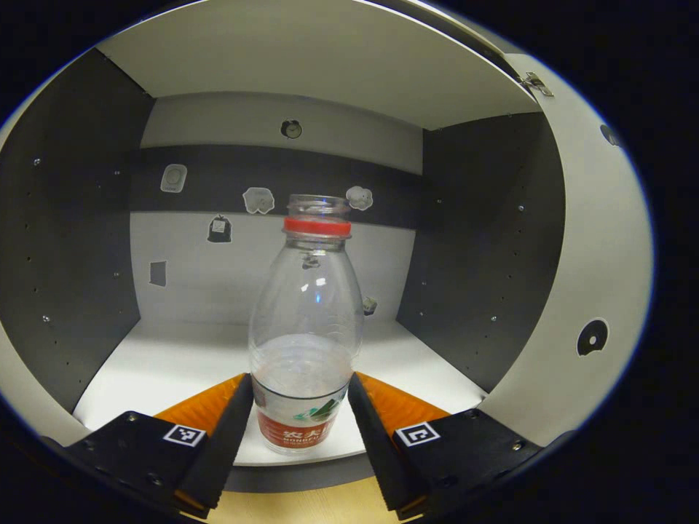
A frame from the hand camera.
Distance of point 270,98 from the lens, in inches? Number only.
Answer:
10.0
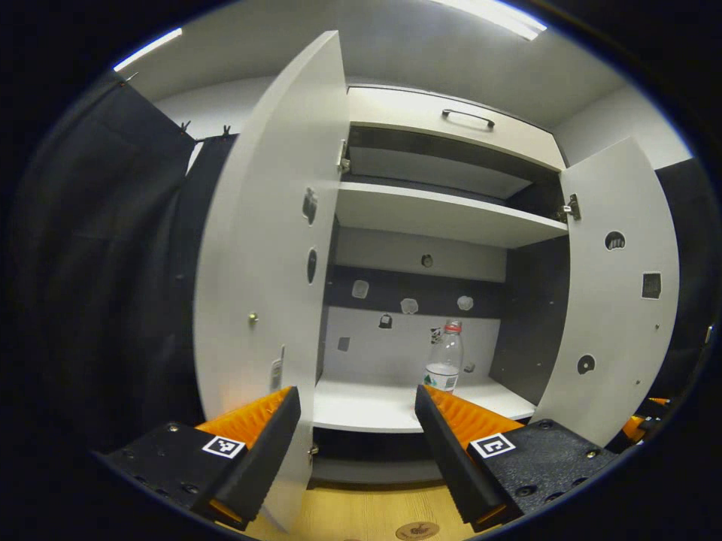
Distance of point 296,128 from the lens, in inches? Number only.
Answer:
5.9
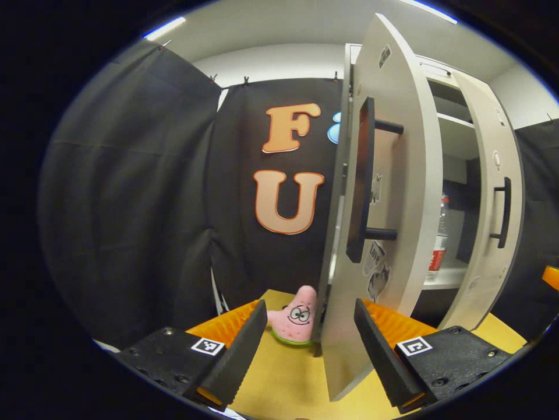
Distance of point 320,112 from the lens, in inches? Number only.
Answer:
28.6
